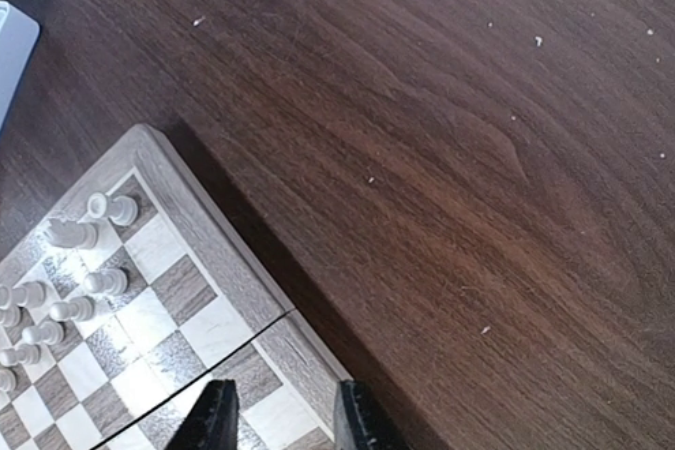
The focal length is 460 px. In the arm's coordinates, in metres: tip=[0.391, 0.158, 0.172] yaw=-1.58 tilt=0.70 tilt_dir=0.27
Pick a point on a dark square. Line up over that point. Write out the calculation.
Dark square: at (182, 288)
Spot straight below the gripper: (352, 325)
Gap right in the image ≈ -0.090 m
Gap up in the image ≈ 0.022 m
Image right, in the arm's axes = (cos(yaw), sin(yaw)) = (cos(-1.58), sin(-1.58)) = (-0.009, -1.000)
Image up, in the arm's axes = (-sin(yaw), cos(yaw)) = (1.000, -0.009)
Move = gap right × image right + gap up × image up = -0.090 × (-0.009, -1.000) + 0.022 × (1.000, -0.009) = (0.023, 0.090) m
New position = tip + move = (0.391, 0.158) + (0.023, 0.090) = (0.414, 0.248) m
Length of the move = √(0.023² + 0.090²) = 0.093 m
Lined up to begin with (within 0.02 m)? 0.093 ≥ 0.02, so no
